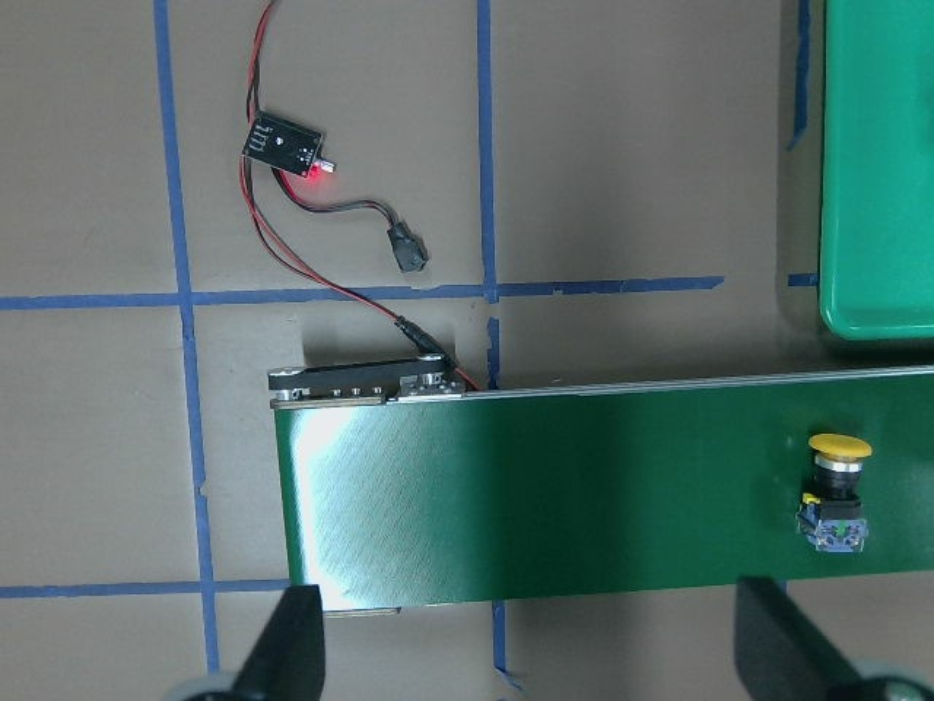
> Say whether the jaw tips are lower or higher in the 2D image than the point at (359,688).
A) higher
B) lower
A) higher
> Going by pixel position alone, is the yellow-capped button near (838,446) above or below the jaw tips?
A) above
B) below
A) above
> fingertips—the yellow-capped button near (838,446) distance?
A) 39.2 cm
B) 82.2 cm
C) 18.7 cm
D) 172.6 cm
A) 39.2 cm
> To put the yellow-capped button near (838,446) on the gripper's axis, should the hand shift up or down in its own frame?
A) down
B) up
A) down
